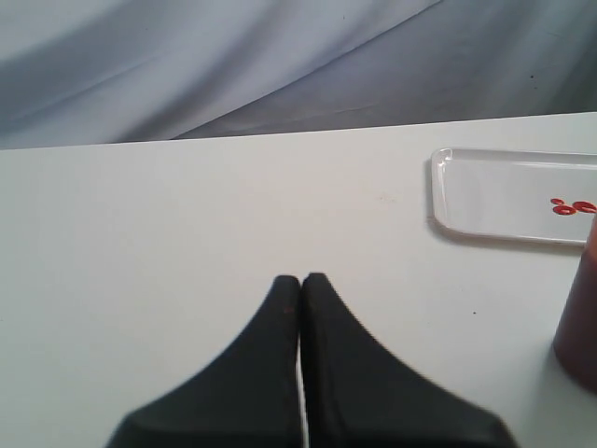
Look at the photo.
**Question:** Looking at this photo, what's the depth of the point at 536,51 (centimetres)? Tell me briefly.
**Answer:** Looks like 119.6 cm.

**Question:** i need the depth for the tray at 485,191
I need it in centimetres. Answer in a sentence.
**Answer:** That's 51.3 cm.

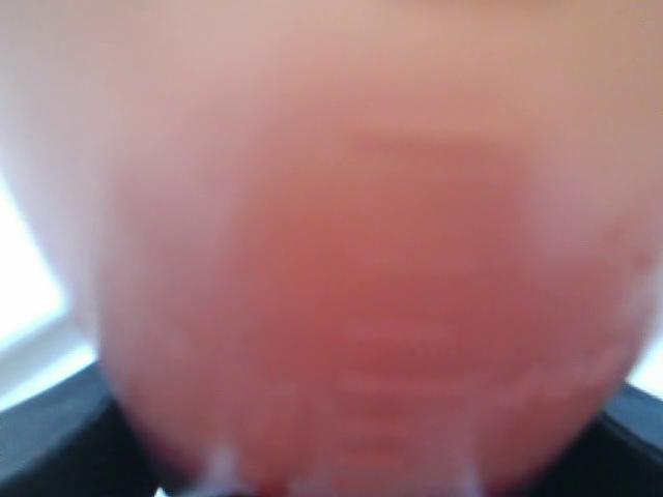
**Question:** Looking at this photo, what's the depth of the point at 59,320 (centimetres)? Tell me briefly.
**Answer:** Looks like 16.8 cm.

**Question:** i need the depth for the point at 15,301
I need it in centimetres. Answer in a sentence.
**Answer:** That's 17.4 cm.

